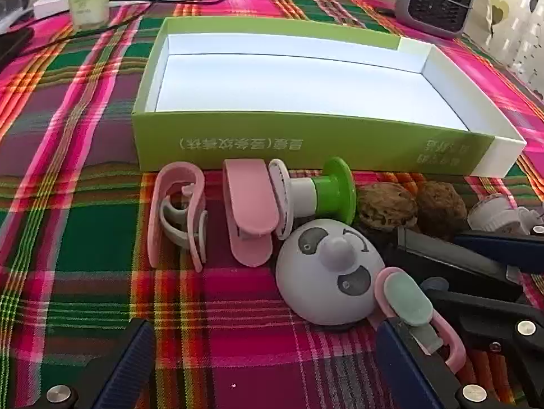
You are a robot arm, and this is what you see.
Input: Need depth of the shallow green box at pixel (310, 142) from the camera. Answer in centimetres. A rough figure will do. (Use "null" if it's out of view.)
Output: 16
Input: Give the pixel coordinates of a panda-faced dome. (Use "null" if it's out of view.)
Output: (330, 271)
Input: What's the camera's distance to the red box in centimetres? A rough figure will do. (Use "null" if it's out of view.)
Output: null
